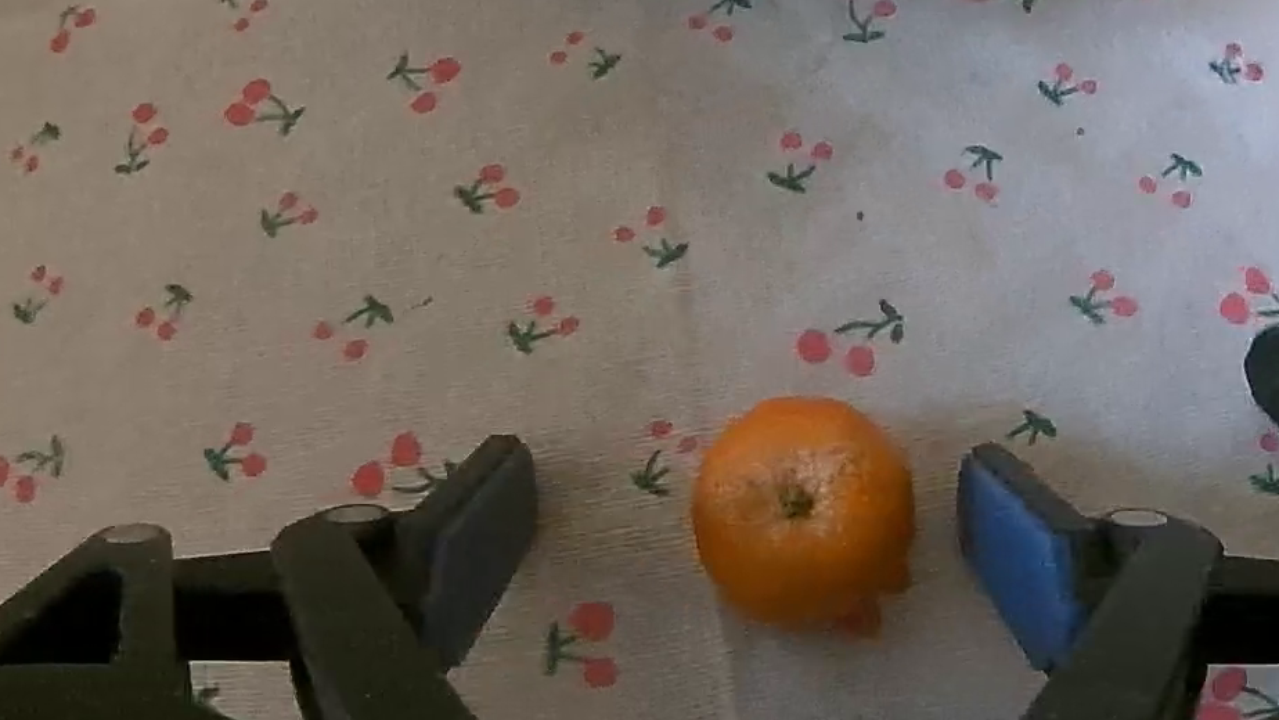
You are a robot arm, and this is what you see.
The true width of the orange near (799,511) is 3.2 centimetres.
